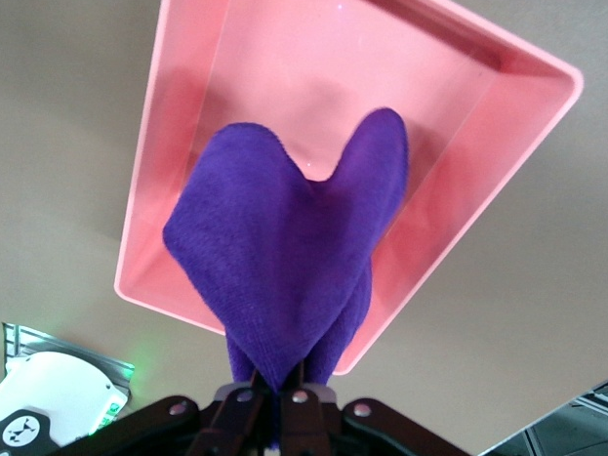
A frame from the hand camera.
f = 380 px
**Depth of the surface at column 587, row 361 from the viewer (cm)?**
approx. 47.5 cm

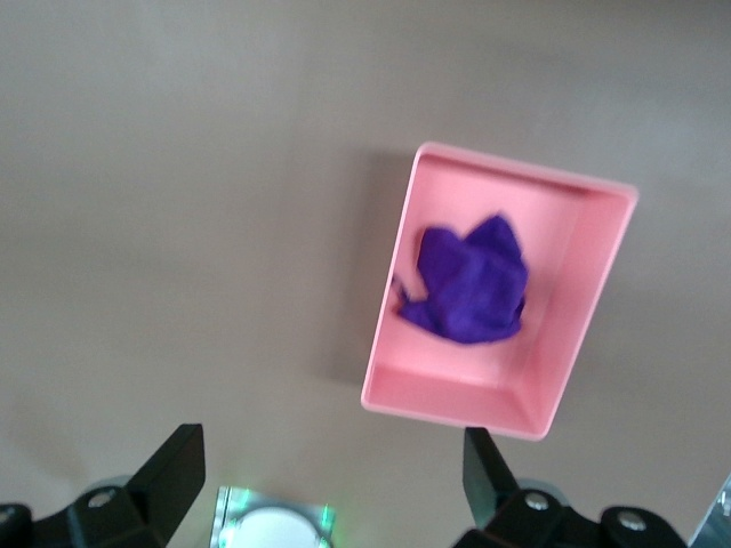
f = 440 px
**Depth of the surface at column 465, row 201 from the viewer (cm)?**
approx. 57.0 cm

